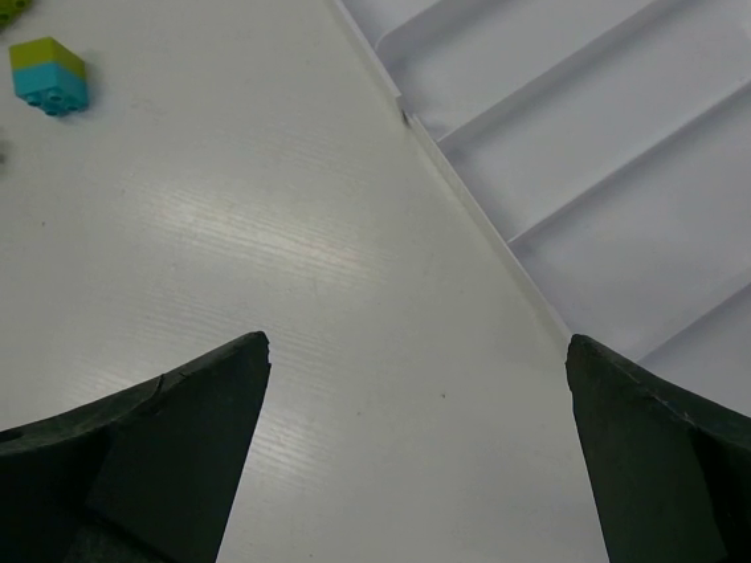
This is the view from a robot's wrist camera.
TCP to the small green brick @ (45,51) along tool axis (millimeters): 274
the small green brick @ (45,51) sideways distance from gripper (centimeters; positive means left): 27.1
